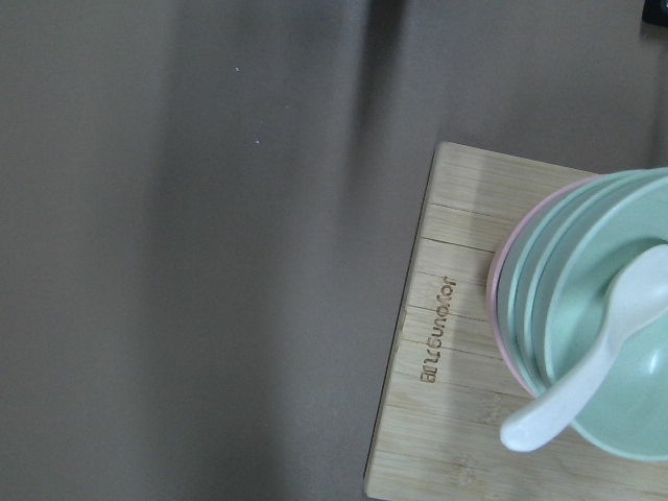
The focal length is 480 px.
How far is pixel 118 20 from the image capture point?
0.317 metres

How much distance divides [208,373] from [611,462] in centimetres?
27.9

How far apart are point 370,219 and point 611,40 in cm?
20.3

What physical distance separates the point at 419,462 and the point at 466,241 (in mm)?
150

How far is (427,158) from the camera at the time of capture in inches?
12.81

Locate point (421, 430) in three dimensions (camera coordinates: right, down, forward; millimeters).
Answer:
(57, 120, 318)

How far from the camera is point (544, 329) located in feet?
0.662

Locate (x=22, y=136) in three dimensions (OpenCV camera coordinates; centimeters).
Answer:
(-20.8, -7.5, 31.9)

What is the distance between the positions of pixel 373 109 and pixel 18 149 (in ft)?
0.780

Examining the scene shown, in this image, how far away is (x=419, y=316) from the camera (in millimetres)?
314

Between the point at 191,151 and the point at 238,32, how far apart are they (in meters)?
0.085

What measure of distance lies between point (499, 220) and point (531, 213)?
0.062 m

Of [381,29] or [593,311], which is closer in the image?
[593,311]

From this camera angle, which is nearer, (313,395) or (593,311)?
(593,311)

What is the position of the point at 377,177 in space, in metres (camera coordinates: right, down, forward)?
(0.028, -0.048, 0.326)

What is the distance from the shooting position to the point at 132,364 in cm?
32.7

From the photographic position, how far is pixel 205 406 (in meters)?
0.330

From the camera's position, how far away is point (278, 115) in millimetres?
322

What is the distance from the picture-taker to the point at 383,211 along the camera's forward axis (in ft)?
1.071

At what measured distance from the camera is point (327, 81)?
32.2 cm
